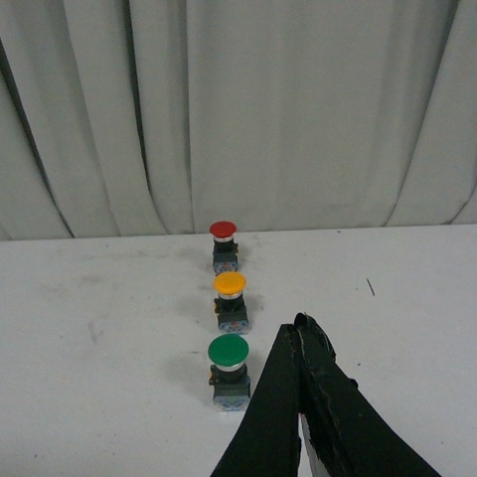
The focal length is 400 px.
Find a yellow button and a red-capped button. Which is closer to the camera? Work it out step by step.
Yellow button: pixel (230, 282), depth ≈ 45.2 cm
Red-capped button: pixel (221, 229), depth ≈ 55.7 cm
Comparison: 45.2 < 55.7
Answer: yellow button
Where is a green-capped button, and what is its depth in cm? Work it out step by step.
Pixel: (228, 350)
Opposite edges: (208, 350), (247, 350)
Apparent size = 247 - 208 = 39 px
Physical size ≈ 3.7 cm
Distance from the camera = focal length * physical size / apparent size = 400 * 3.7 / 39 = 37.9 cm
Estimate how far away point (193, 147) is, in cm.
58.1
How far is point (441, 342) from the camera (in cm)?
46.9
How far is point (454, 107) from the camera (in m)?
0.547
